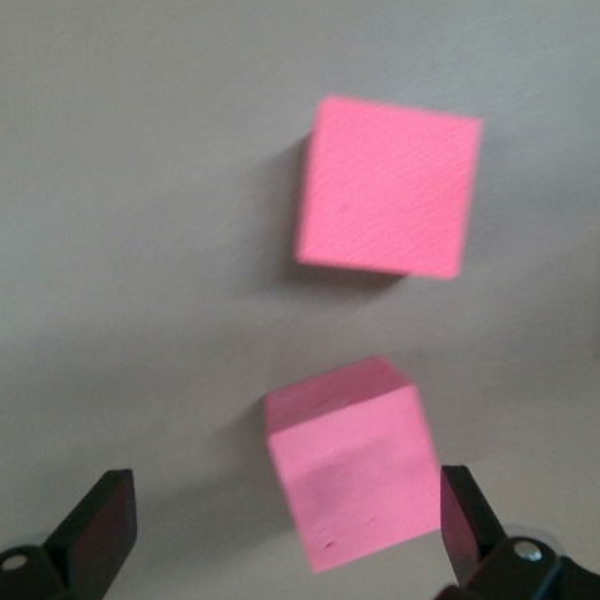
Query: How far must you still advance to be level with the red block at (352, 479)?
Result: 3.0 cm.
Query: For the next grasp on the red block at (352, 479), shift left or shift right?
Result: Right.
